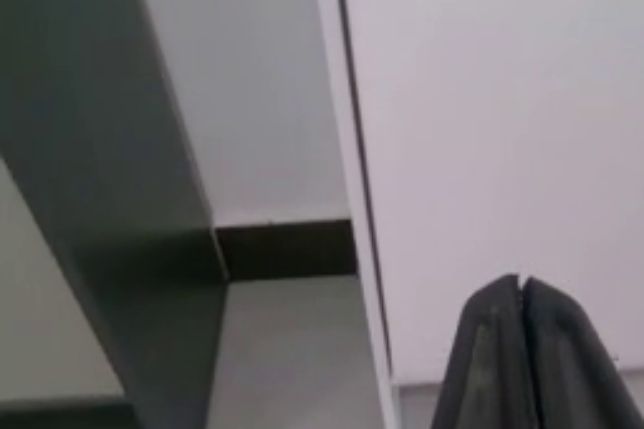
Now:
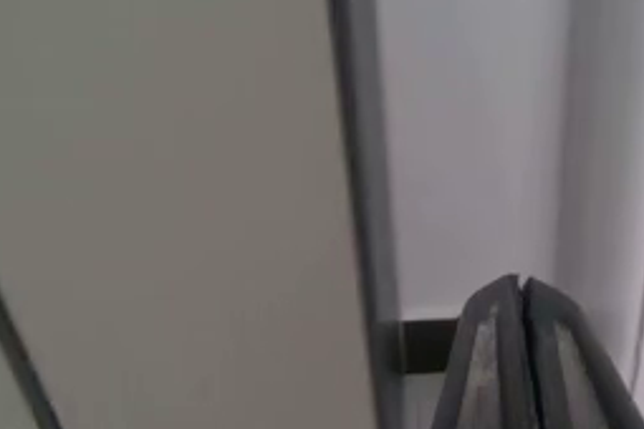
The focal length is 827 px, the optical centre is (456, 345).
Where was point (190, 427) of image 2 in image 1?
out of view
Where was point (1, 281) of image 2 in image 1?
out of view
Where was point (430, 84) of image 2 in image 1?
out of view
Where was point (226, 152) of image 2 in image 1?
out of view
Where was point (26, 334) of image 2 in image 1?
out of view
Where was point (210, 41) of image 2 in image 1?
out of view
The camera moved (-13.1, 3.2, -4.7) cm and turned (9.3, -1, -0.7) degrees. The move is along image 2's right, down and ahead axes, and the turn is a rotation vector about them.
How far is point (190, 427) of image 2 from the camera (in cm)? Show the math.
In image 1: out of view, so can't triangulate
Depth by eye ≈ 47.6 cm
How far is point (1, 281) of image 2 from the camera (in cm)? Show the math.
In image 1: out of view, so can't triangulate
Depth by eye ≈ 40.0 cm
